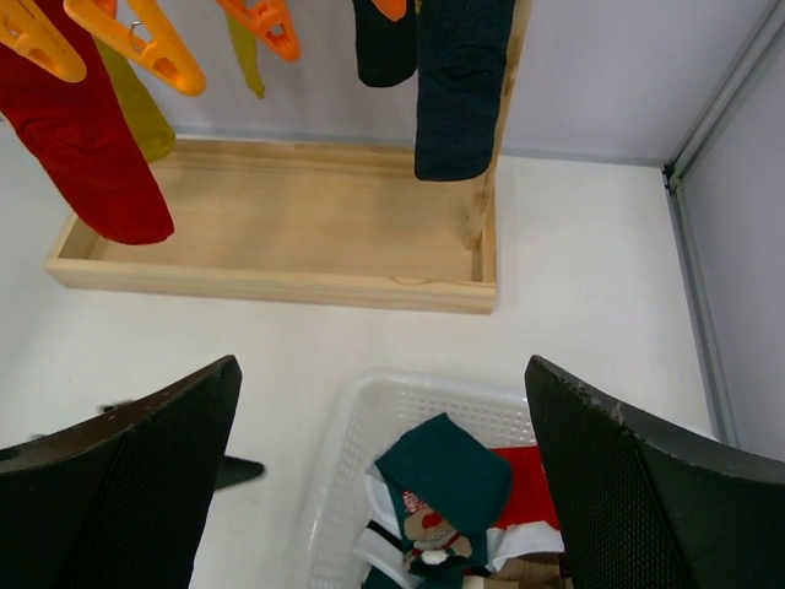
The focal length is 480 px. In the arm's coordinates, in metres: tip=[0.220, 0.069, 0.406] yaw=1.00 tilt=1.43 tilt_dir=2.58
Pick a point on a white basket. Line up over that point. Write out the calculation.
White basket: at (385, 401)
Where the gripper would land: (398, 521)
Error right in the picture ~ -0.011 m
Error up in the picture ~ 0.104 m
Picture right, in the arm's axes = (cos(yaw), sin(yaw)) = (cos(1.00), sin(1.00)) = (0.540, 0.841)
Picture up, in the arm's axes = (-sin(yaw), cos(yaw)) = (-0.841, 0.540)
Move = error right * picture right + error up * picture up = -0.011 * (0.540, 0.841) + 0.104 * (-0.841, 0.540) = (-0.093, 0.047) m
New position = tip + move = (0.220, 0.069) + (-0.093, 0.047) = (0.127, 0.116) m
Length of the move = sqrt((-0.093)**2 + 0.047**2) = 0.104 m
Lined up already (within 0.02 m)? 0.104 >= 0.02, so no
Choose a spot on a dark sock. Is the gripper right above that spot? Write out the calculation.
Dark sock: at (461, 33)
Where the gripper would land: (398, 521)
Error right in the picture ~ 0.057 m
Error up in the picture ~ 0.310 m
Picture right, in the arm's axes = (cos(yaw), sin(yaw)) = (cos(1.00), sin(1.00)) = (0.540, 0.841)
Picture up, in the arm's axes = (-sin(yaw), cos(yaw)) = (-0.841, 0.540)
Move = error right * picture right + error up * picture up = 0.057 * (0.540, 0.841) + 0.310 * (-0.841, 0.540) = (-0.230, 0.215) m
New position = tip + move = (0.220, 0.069) + (-0.230, 0.215) = (-0.010, 0.284) m
Length of the move = sqrt((-0.230)**2 + 0.215**2) = 0.315 m
Lined up (within 0.02 m)? 0.315 >= 0.02, so no
